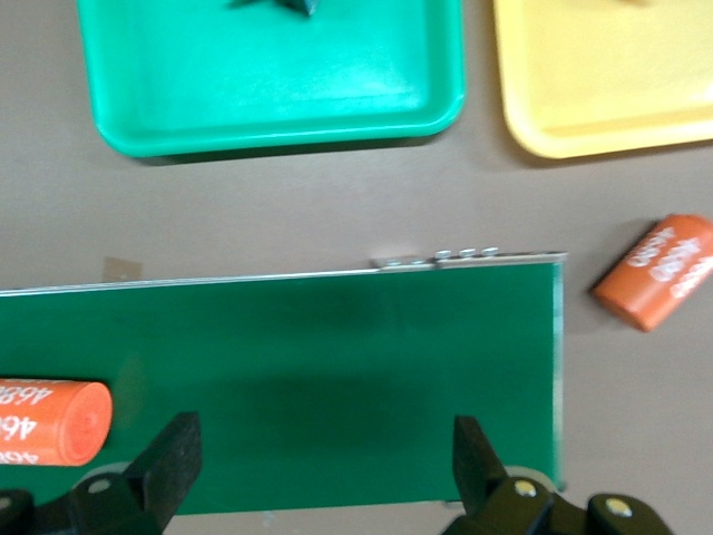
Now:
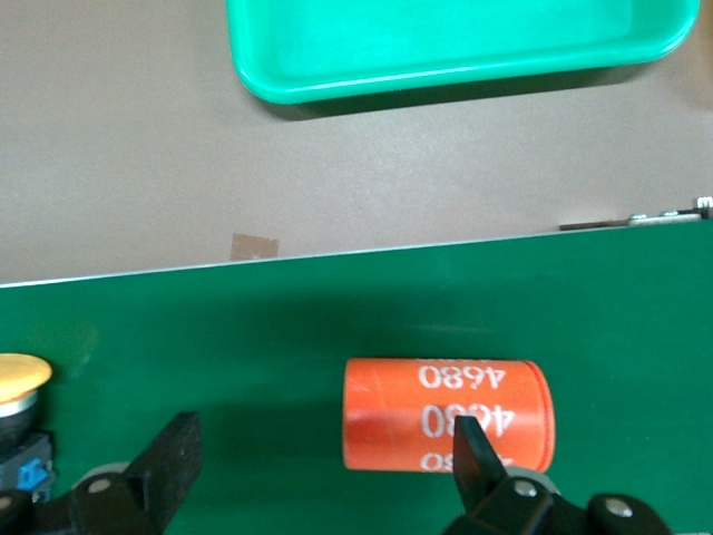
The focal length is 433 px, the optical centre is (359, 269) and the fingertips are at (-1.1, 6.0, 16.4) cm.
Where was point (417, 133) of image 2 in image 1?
[256, 180]
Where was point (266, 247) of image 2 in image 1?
[133, 269]
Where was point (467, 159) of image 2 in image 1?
[296, 202]
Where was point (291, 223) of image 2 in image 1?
[153, 249]
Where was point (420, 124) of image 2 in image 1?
[258, 172]
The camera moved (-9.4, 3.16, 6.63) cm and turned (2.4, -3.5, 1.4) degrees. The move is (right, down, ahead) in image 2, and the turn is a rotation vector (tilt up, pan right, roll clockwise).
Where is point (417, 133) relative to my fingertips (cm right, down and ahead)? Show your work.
In image 1: (256, 180)
Lens distortion: small
Without the rotation = (256, 180) rotated by (-2.4, 3.5, -1.4) degrees = (282, 202)
Parallax in x = 282 - 417 = -135 px
Pixels from centre = 282 - 359 = -77 px
Depth = (focal length * move right - pixels from centre * move ahead) / parallax = (433 * (-9.4) - (-77) * 6.63) / (-135) = (-4070.2 - (-510.51)) / (-135) = -3559.69 / (-135) = 26.4 cm
Right of the camera = (x - centre x) * depth / focal length = (417 - 359) * 26.4 / 433 = 3.5 cm
Down from the camera = (y - centre y) * depth / focal length = (133 - 269) * 26.4 / 433 = -8.3 cm
From the fingertips = (right, down, depth) - fingertips = (3.5, -8.3, 26.4) - (-1.1, 6.0, 16.4) = (4.6, -14.3, 10.0) cm
Between the fingers? no
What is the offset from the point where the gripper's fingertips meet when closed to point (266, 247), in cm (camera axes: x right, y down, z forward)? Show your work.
In image 1: (133, 269)
Lens distortion: small
Without the rotation = (133, 269) rotated by (-2.4, 3.5, -1.4) degrees = (166, 292)
Parallax in x = 166 - 266 = -100 px
Pixels from centre = 166 - 359 = -193 px
Depth = (focal length * move right - pixels from centre * move ahead) / parallax = (433 * (-9.4) - (-193) * 6.63) / (-100) = (-4070.2 - (-1279.59)) / (-100) = -2790.61 / (-100) = 27.9 cm
Right of the camera = (x - centre x) * depth / focal length = (266 - 359) * 27.9 / 433 = -6.0 cm
Down from the camera = (y - centre y) * depth / focal length = (247 - 269) * 27.9 / 433 = -1.4 cm
From the fingertips = (right, down, depth) - fingertips = (-6.0, -1.4, 27.9) - (-1.1, 6.0, 16.4) = (-4.9, -7.4, 11.5) cm
Between the fingers? no
